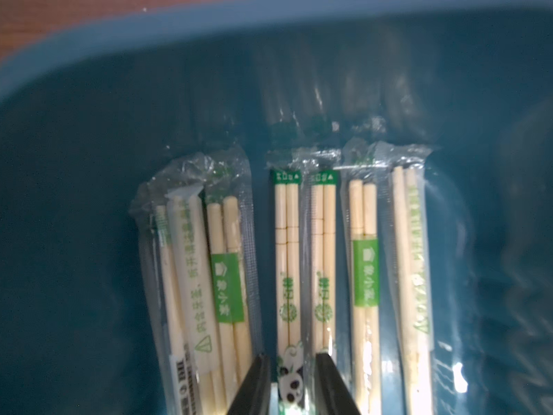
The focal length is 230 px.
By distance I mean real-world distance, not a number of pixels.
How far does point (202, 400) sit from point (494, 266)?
0.417ft

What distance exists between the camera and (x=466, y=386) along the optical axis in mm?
93

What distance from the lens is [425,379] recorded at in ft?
0.298

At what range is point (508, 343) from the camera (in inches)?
3.24

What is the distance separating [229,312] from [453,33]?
0.101 meters

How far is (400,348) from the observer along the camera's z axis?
0.094m

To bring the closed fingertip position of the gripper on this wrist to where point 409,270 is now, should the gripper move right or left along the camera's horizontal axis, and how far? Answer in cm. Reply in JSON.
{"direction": "right", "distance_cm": 5.0}

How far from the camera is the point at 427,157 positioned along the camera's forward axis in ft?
0.304

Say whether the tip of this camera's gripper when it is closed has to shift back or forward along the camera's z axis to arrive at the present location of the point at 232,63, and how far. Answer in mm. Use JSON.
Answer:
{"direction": "back", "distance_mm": 37}

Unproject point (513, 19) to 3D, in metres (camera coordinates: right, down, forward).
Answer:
(0.045, -0.033, 0.044)

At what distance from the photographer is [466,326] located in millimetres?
94

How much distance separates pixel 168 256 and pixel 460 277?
12.2 cm

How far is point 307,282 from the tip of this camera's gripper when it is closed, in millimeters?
29

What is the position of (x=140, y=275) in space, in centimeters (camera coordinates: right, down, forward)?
(-5.5, 2.6, 9.6)

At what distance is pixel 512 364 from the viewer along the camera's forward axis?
0.081 m

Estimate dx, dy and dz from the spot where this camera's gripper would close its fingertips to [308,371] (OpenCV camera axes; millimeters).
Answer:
(8, 7, 2)

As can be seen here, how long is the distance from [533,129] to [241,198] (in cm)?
9.3

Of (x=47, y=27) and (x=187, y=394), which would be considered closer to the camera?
(x=187, y=394)

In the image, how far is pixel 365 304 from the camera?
0.303ft

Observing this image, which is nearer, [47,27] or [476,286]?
[476,286]

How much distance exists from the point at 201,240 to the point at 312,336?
0.193ft

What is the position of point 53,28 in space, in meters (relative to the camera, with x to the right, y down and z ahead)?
(-0.096, -0.072, 0.112)

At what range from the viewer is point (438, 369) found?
0.094 m
